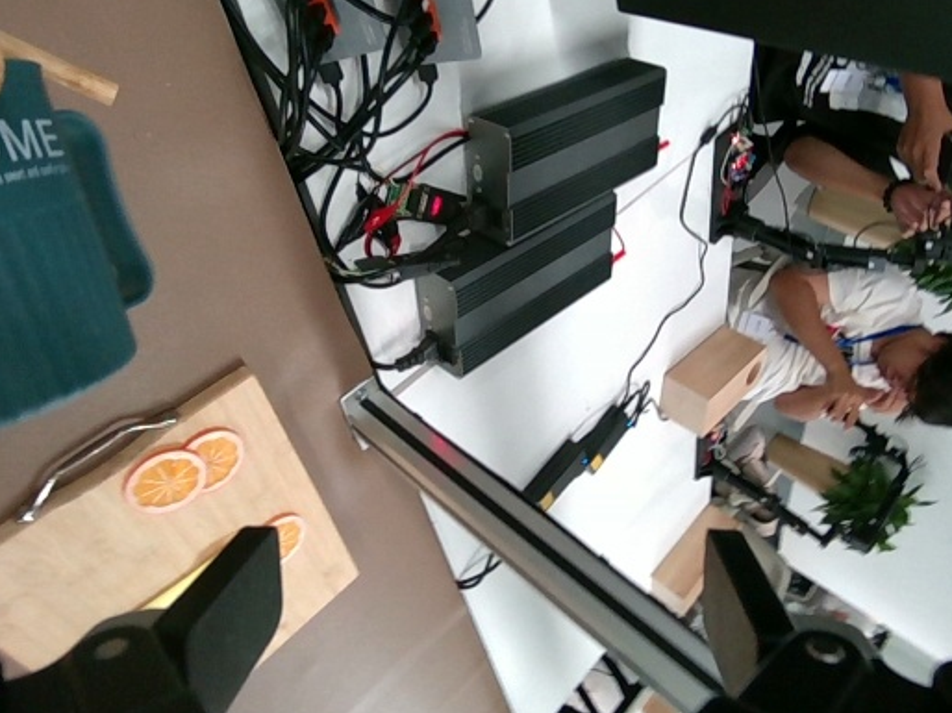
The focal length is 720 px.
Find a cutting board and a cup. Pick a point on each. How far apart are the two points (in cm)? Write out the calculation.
Cutting board: pixel (39, 582), depth ≈ 50.2 cm
Cup: pixel (43, 267), depth ≈ 20.5 cm
Offset across the image ≈ 29.5 cm
Depth offset = 50.2 - 20.5 = 29.7 cm
Straight-line distance = √(offset across the image² + depth offset²) = √(29.5² + 29.7²) = 41.9 cm
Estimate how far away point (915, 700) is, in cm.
10.0
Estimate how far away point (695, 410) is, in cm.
123.9
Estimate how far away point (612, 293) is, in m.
0.997
